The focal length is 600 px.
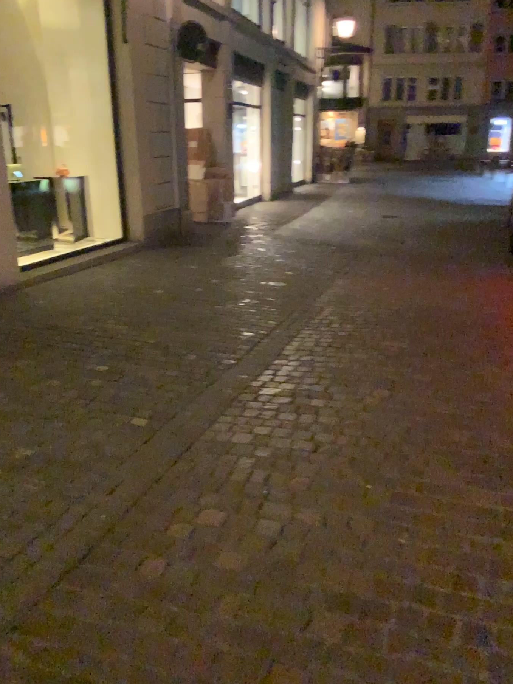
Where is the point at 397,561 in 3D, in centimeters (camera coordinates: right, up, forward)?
(49, -77, 213)

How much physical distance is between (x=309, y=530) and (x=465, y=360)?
225cm

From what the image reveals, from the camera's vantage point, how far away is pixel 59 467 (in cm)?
285

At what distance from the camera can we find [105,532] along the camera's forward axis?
7.79ft

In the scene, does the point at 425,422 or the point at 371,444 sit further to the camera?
the point at 425,422

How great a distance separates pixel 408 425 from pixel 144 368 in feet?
6.01

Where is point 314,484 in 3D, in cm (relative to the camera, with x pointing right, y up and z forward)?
(25, -62, 263)

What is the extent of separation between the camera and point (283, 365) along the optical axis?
161 inches

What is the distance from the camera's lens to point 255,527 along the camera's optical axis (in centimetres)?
236

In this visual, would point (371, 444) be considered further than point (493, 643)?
Yes

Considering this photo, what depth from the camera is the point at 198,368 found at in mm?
4094

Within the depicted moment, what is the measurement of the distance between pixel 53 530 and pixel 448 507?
1.58 m

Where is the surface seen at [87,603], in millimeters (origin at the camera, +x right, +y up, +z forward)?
(-553, -859, 1996)

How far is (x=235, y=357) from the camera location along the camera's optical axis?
4.29 metres

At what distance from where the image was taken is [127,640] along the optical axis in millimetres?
1831

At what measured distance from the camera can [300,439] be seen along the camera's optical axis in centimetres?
306

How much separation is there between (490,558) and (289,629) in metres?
0.79

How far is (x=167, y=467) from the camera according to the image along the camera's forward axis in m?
2.85

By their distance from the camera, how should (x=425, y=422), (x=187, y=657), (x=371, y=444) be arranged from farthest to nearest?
(x=425, y=422), (x=371, y=444), (x=187, y=657)

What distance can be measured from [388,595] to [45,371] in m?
2.80

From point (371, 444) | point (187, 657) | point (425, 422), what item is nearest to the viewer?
point (187, 657)

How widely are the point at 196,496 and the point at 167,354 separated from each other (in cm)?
188
